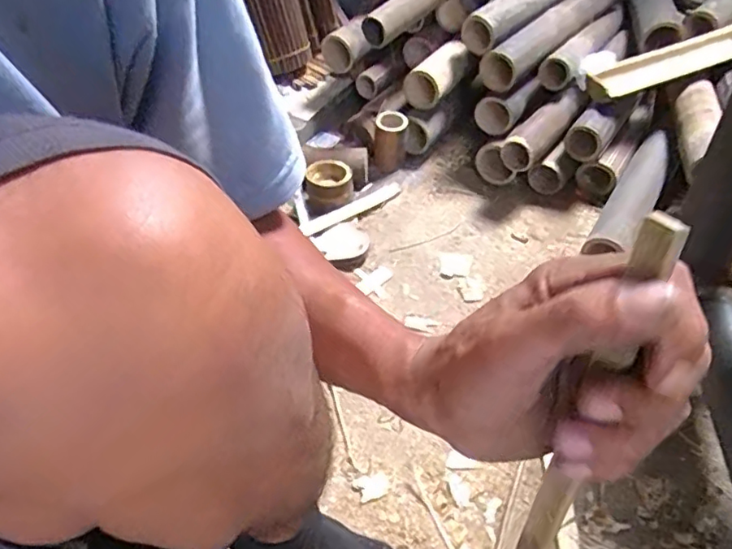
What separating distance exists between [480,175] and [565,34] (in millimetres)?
307

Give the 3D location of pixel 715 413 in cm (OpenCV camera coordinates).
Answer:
(35.2, 14.0, 56.9)

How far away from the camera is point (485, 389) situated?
0.222 meters

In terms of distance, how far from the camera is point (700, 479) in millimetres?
626

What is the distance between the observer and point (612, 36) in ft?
3.585

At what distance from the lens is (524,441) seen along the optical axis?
10.13 inches

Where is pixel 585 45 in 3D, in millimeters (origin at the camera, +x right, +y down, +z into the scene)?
(380, -397, 978)

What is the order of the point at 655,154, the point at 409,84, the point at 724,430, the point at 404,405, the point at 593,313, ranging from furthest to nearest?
the point at 409,84
the point at 655,154
the point at 724,430
the point at 404,405
the point at 593,313

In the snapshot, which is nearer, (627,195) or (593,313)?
(593,313)

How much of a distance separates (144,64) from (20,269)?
14.7 cm

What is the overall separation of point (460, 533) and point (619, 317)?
0.486 meters

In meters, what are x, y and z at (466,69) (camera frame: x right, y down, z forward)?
(0.184, -0.373, 1.029)

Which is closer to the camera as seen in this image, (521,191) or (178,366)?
(178,366)

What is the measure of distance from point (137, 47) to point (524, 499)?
58.3cm

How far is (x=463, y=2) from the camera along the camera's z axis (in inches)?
40.14

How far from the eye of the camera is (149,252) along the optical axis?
131 mm

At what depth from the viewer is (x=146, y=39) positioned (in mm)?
232

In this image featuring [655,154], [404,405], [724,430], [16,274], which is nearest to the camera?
[16,274]

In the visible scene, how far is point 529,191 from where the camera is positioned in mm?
969

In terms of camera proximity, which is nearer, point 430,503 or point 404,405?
point 404,405

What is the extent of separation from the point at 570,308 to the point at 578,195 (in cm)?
82.4

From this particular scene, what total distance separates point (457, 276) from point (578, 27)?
1.770 feet

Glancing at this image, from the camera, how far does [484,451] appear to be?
265mm
